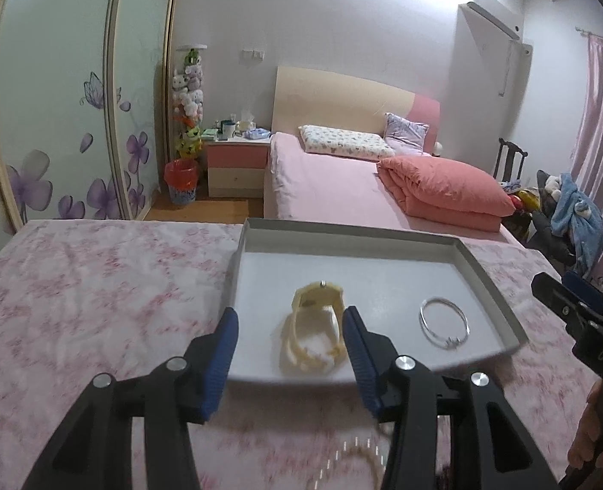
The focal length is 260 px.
[request] Looking at this photo, what's the depth of the surface at (431, 270) (cm)? Reply in plain English.
[reply] Relative to the camera, the surface at (431, 270) sits at a depth of 34.3 centimetres.
[request] Looking at this photo, what's the depth of the surface at (188, 376) (cm)? Reply in plain English.
[reply] Relative to the camera, the surface at (188, 376) sits at a depth of 6.9 centimetres.
[request] Looking at this photo, what's the depth of the surface at (363, 439) (cm)? Reply in plain English.
[reply] Relative to the camera, the surface at (363, 439) sits at a depth of 15.8 centimetres.
